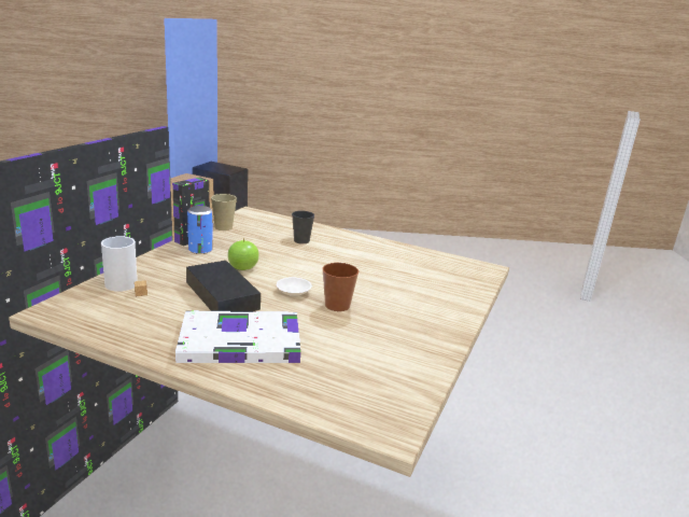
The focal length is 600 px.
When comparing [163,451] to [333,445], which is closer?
[333,445]

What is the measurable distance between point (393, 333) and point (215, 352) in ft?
1.31

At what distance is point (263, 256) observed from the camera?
5.475 ft

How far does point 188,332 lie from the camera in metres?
1.22

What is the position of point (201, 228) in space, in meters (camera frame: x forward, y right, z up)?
(1.618, -0.387, 0.080)

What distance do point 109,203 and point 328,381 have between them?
113.4 centimetres

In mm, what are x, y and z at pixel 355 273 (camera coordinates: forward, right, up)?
(1415, 27, -35)

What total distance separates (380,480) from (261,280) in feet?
3.58

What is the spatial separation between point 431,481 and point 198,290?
1306mm

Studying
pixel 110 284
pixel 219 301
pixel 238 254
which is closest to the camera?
pixel 219 301

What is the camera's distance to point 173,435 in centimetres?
235.3

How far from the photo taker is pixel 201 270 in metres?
1.45

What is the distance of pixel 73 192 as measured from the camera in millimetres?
1770

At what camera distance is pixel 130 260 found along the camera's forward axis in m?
1.40

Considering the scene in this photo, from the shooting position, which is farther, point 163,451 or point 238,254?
point 163,451

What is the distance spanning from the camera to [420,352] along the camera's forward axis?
1.27 m

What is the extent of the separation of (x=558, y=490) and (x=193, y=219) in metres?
1.69

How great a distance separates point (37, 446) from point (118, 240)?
34.35 inches

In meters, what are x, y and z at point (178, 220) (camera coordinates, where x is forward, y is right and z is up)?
(1.675, -0.468, 0.107)

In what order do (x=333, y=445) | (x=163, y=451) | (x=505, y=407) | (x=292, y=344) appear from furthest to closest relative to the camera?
(x=505, y=407), (x=163, y=451), (x=292, y=344), (x=333, y=445)

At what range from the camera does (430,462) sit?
232.9 centimetres

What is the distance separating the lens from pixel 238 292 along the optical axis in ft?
4.46

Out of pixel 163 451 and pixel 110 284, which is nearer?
pixel 110 284
